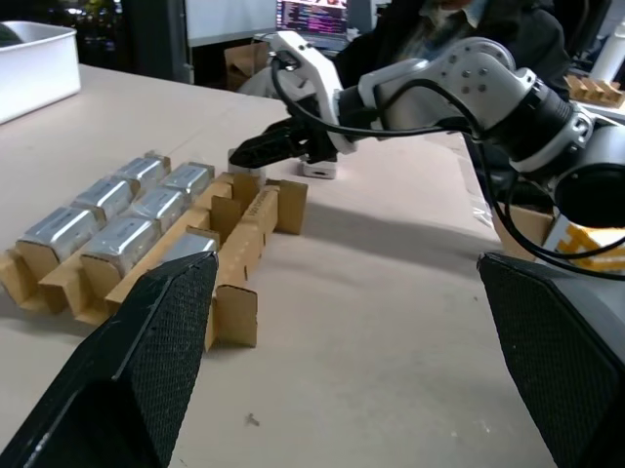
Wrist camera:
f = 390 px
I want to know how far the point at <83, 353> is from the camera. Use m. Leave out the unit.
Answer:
0.06
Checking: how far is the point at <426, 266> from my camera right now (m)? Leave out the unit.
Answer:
0.34
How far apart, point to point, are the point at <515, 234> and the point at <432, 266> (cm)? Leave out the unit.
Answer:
9
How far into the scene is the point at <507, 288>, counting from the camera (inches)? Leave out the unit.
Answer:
3
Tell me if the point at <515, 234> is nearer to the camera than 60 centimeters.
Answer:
yes
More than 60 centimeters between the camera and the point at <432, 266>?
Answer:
no
